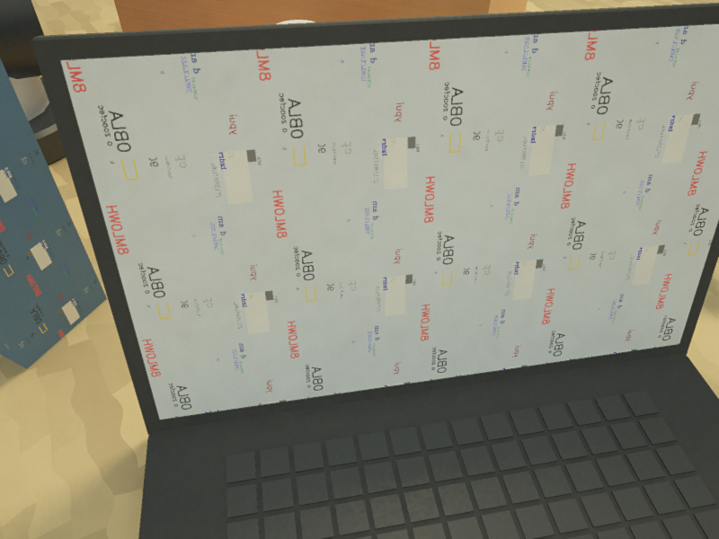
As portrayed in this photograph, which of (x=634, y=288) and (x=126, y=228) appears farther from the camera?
(x=634, y=288)

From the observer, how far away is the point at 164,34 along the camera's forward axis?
0.230 metres

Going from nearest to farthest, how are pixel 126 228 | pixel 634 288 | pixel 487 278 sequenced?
pixel 126 228 < pixel 487 278 < pixel 634 288

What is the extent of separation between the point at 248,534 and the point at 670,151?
0.302 m

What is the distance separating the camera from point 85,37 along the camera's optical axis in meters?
0.226

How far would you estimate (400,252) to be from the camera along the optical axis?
0.985ft

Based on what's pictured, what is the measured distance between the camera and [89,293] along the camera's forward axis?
0.399 metres

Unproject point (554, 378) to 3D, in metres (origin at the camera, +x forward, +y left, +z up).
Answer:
(0.362, -0.126, -0.071)

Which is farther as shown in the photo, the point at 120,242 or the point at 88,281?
the point at 88,281

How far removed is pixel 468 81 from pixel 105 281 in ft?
0.664

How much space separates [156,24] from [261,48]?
0.435m

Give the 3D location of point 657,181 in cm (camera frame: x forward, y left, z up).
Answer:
(30.8, -16.5, 4.9)

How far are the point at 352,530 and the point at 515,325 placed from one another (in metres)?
0.150

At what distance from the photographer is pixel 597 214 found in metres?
0.311

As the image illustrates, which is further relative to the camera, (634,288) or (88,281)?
(88,281)

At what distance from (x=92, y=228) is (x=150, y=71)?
80mm

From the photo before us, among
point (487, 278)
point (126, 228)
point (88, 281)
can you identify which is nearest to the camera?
point (126, 228)

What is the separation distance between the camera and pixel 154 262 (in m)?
0.277

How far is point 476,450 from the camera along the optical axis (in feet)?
1.064

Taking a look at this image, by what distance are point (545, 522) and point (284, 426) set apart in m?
0.154

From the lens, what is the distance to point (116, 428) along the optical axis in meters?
0.343

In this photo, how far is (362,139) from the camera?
10.49 inches

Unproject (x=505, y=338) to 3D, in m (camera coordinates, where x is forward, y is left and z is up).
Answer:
(0.343, -0.090, -0.042)
